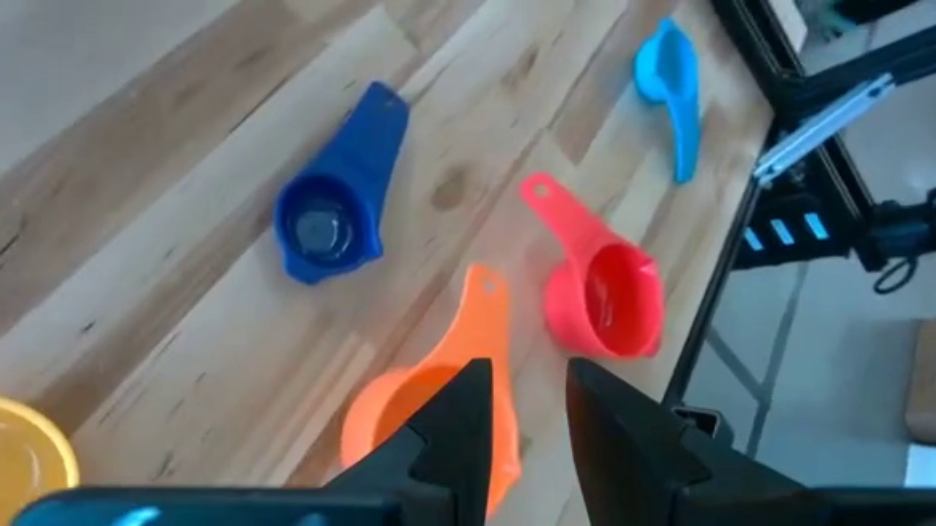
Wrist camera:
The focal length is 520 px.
Prompt: Does the blue scoop seen at <329, 207> appear on the left or right relative to the tool tip?
Response: left

Prompt: How far is the yellow cup seen at <23, 456> from my fingertips (cm)?
Response: 22.1

Prompt: What do the fingertips have to move, sideways, up/down and forward/back, to reach the orange cup seen at <399, 392> (cm)? Positive means right and up and forward.
Response: -5.2, -7.2, 11.8

Prompt: If we only count the gripper's forward direction, how far is the handle seen at <577, 226> from the fingertips (cm)?
Response: 23.5

Prompt: how much further forward from fingertips to the blue scoop seen at <329, 207>
Use cm.
Response: 18.0

Prompt: Measure the sideways offset of the handle seen at <577, 226> from the jaws. Use cm. Positive means right.
Response: 4.7

Prompt: In the wrist camera, up or down from the end effector centerline, how far is the blue scoop seen at <329, 207> (cm)? Positive means up.
Response: 0.3

